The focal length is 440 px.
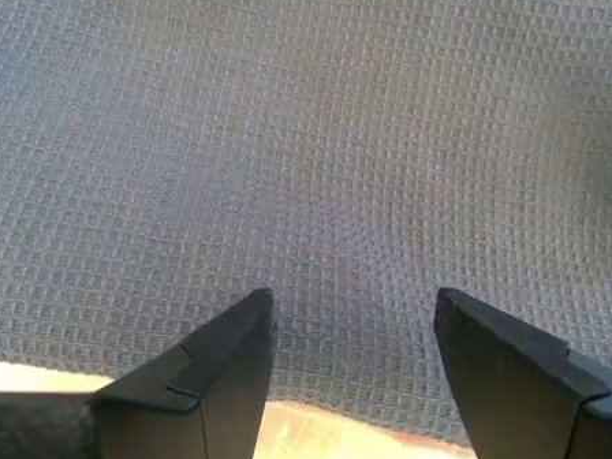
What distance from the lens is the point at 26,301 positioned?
11.1 cm

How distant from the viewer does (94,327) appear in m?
0.111

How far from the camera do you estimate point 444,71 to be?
0.148 m

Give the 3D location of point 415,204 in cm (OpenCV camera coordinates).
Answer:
(3.3, -0.8, 13.5)

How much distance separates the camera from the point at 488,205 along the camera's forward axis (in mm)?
138

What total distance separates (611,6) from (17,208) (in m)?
0.196

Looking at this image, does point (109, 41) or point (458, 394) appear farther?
point (109, 41)

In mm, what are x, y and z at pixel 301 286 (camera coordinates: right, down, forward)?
(-1, 15, 121)

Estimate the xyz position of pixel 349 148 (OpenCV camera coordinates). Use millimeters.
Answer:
(13, -25, 139)

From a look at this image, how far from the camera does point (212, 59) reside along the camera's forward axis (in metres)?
0.144

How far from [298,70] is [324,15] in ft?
0.076

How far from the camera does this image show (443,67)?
14.8 centimetres

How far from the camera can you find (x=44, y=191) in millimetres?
121

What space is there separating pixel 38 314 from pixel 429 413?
102 mm

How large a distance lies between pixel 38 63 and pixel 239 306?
103mm

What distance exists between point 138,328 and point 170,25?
9.9 cm

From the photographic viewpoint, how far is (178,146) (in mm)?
133

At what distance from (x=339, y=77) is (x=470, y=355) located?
3.89 inches

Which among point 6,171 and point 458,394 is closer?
point 458,394

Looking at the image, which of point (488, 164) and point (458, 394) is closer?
point (458, 394)

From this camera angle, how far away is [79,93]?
0.134 m
